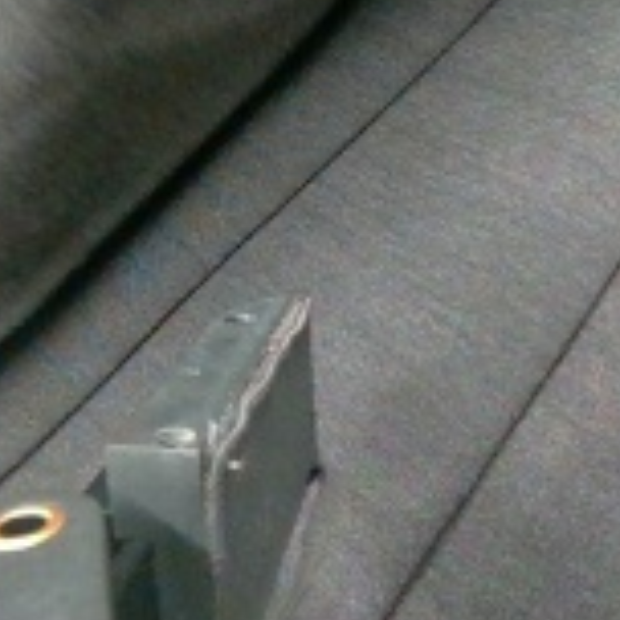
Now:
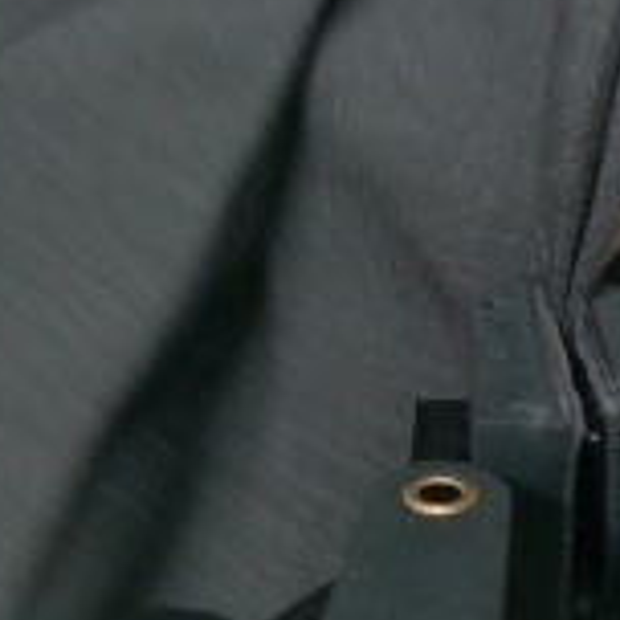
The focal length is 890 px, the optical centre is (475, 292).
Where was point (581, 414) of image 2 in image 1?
on the gripper
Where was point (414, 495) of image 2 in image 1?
on the gripper
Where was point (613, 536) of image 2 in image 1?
on the gripper
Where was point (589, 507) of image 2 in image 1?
on the gripper
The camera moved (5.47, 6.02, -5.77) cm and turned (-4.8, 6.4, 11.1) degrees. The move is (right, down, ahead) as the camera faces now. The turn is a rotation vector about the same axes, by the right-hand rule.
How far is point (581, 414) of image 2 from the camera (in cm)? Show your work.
Same point in image 1: it moves with the camera, so can't triangulate
Depth ≈ 8.2 cm
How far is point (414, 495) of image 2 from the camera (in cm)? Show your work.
Same point in image 1: it moves with the camera, so can't triangulate
Depth ≈ 7.3 cm
